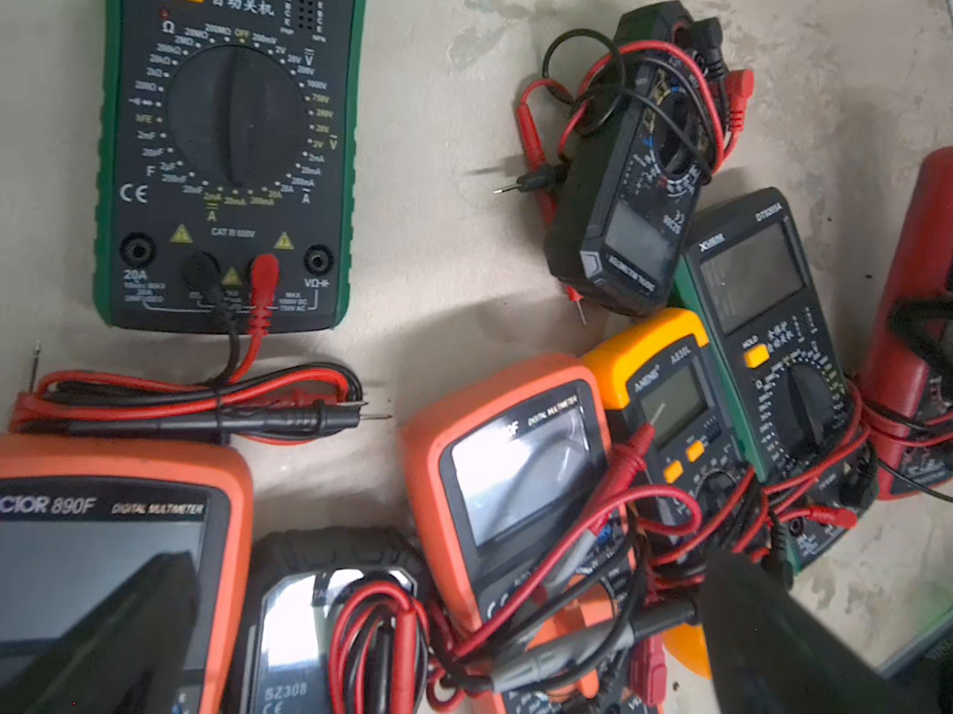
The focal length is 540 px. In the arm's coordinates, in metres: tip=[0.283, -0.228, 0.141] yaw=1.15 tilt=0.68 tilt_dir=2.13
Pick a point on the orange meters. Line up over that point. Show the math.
Orange meters: pixel (506, 467)
Where the gripper would land: (327, 445)
Error right in the image ≈ 0.053 m
Error up in the image ≈ -0.004 m
Image right, in the arm's axes = (cos(yaw), sin(yaw)) = (cos(1.15), sin(1.15)) = (0.408, 0.913)
Image up, in the arm's axes = (-sin(yaw), cos(yaw)) = (-0.913, 0.408)
Move = error right * image right + error up * image up = 0.053 * (0.408, 0.913) + (-0.004) * (-0.913, 0.408) = (0.025, 0.047) m
New position = tip + move = (0.283, -0.228) + (0.025, 0.047) = (0.308, -0.181) m
Distance to move = sqrt(0.025^2 + 0.047^2) = 0.053 m
Lined up before the move (within 0.02 m)? 0.053 >= 0.02, so no
